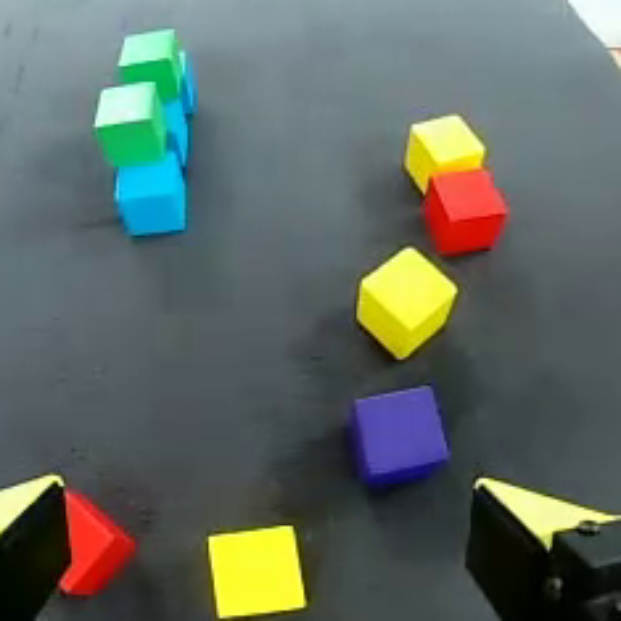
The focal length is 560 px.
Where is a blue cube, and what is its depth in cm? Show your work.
Position in the image: (149, 194)
Endpoints: (144, 165), (157, 232)
Apparent span = √((157 - 144)² + (232 - 165)²) = 68 px
Physical span ≈ 3.5 cm
Distance = focal length · physical span / apparent span = 560 · 3.5 / 68 = 28.8 cm
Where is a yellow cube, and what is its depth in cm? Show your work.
Position in the image: (408, 297)
Endpoints: (372, 269), (434, 331)
Apparent span = √((434 - 372)² + (331 - 269)²) = 88 px
Physical span ≈ 3.7 cm
Distance = focal length · physical span / apparent span = 560 · 3.7 / 88 = 23.5 cm
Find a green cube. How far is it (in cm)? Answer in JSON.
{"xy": [130, 112], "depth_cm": 25.3}
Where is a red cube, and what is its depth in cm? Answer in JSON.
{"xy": [466, 207], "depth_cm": 24.7}
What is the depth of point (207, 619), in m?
0.188
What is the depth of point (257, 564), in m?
0.174
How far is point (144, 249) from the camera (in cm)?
28.4
